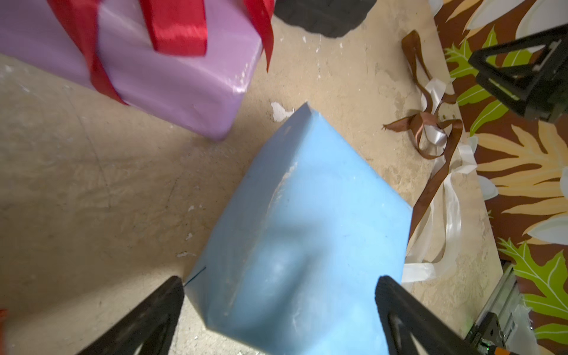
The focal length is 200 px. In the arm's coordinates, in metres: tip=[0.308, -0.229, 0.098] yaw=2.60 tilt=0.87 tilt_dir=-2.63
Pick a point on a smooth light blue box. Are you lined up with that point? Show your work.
Smooth light blue box: at (310, 232)
Spot straight below the gripper: (276, 285)
Gap right in the picture ≈ 0.023 m
Gap up in the picture ≈ 0.024 m
Picture right, in the arm's axes = (cos(yaw), sin(yaw)) = (cos(2.60), sin(2.60)) = (-0.857, 0.516)
Picture up, in the arm's axes = (-sin(yaw), cos(yaw)) = (-0.516, -0.857)
Move = gap right × picture right + gap up × picture up = 0.023 × (-0.857, 0.516) + 0.024 × (-0.516, -0.857) = (-0.032, -0.009) m
New position = tip + move = (0.308, -0.229) + (-0.032, -0.009) = (0.276, -0.238) m
Length of the move = √((-0.032)² + (-0.009)²) = 0.033 m
Lined up (within 0.02 m)? 0.033 ≥ 0.02, so no
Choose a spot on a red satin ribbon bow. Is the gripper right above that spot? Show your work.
Red satin ribbon bow: at (176, 24)
Spot straight below the gripper: (276, 285)
Gap right in the picture ≈ -0.057 m
Gap up in the picture ≈ 0.100 m
Picture right, in the arm's axes = (cos(yaw), sin(yaw)) = (cos(2.60), sin(2.60)) = (-0.857, 0.516)
Picture up, in the arm's axes = (-sin(yaw), cos(yaw)) = (-0.516, -0.857)
Move = gap right × picture right + gap up × picture up = -0.057 × (-0.857, 0.516) + 0.100 × (-0.516, -0.857) = (-0.003, -0.115) m
New position = tip + move = (0.308, -0.229) + (-0.003, -0.115) = (0.305, -0.344) m
Length of the move = √((-0.003)² + (-0.115)²) = 0.115 m
Lined up (within 0.02 m)? 0.115 ≥ 0.02, so no
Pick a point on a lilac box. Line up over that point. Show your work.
Lilac box: at (190, 90)
Spot straight below the gripper: (276, 285)
Gap right in the picture ≈ -0.048 m
Gap up in the picture ≈ 0.097 m
Picture right, in the arm's axes = (cos(yaw), sin(yaw)) = (cos(2.60), sin(2.60)) = (-0.857, 0.516)
Picture up, in the arm's axes = (-sin(yaw), cos(yaw)) = (-0.516, -0.857)
Move = gap right × picture right + gap up × picture up = -0.048 × (-0.857, 0.516) + 0.097 × (-0.516, -0.857) = (-0.009, -0.108) m
New position = tip + move = (0.308, -0.229) + (-0.009, -0.108) = (0.299, -0.337) m
Length of the move = √((-0.009)² + (-0.108)²) = 0.108 m
Lined up already (within 0.02 m)? 0.108 ≥ 0.02, so no
